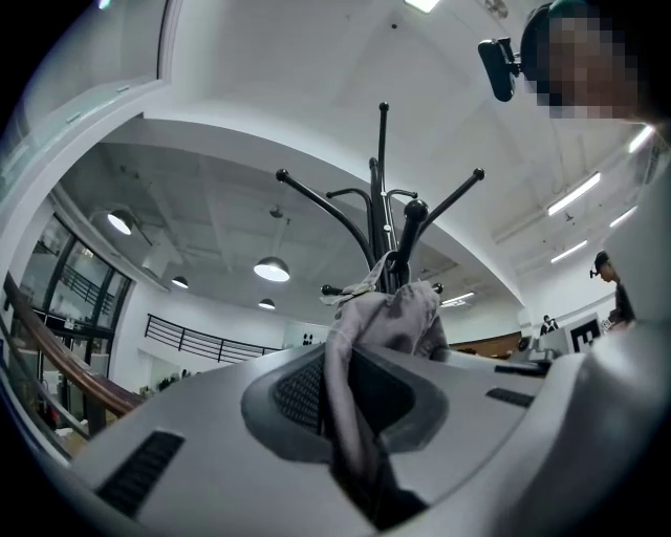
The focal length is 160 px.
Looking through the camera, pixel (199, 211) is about 2.384 metres away.
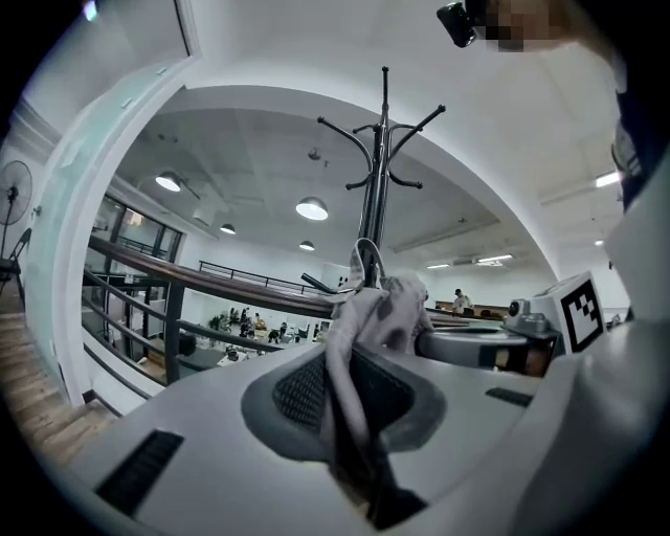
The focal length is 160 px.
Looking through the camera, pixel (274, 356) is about 0.079 metres away.
